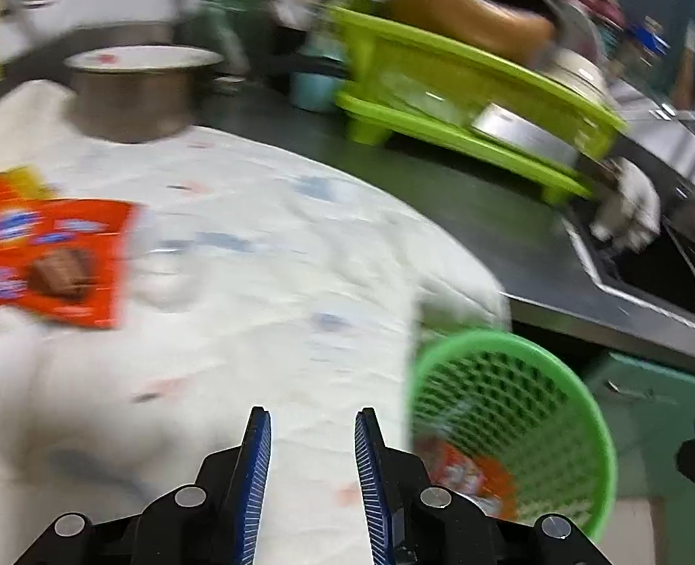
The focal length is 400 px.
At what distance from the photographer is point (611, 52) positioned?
24.80 inches

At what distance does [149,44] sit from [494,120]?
1.610ft

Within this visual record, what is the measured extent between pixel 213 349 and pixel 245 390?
0.037 m

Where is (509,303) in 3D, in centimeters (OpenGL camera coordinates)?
(16.7, -1.9, -39.1)

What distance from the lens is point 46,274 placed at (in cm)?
19.3

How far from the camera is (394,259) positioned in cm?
35.0

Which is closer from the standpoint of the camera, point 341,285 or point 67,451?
point 67,451

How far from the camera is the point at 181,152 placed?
1.339 feet

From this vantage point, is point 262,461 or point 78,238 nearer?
point 262,461

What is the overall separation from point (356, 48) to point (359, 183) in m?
0.174

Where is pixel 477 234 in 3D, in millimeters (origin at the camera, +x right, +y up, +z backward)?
(148, 56, -442)

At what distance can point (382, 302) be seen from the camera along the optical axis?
12.43 inches

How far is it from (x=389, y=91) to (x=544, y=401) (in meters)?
0.426

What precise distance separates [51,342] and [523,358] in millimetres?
463

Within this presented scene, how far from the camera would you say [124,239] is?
0.764ft

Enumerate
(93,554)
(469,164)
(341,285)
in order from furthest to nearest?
(469,164)
(341,285)
(93,554)

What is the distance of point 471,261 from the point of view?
0.388 m

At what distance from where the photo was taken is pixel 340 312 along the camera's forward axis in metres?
0.298

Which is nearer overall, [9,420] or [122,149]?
[9,420]

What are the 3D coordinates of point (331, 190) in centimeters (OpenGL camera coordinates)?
(-1.5, 9.5, -40.9)

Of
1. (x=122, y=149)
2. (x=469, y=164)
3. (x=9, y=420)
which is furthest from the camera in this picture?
(x=469, y=164)

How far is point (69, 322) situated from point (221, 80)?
340mm

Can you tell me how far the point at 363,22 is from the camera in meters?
0.392
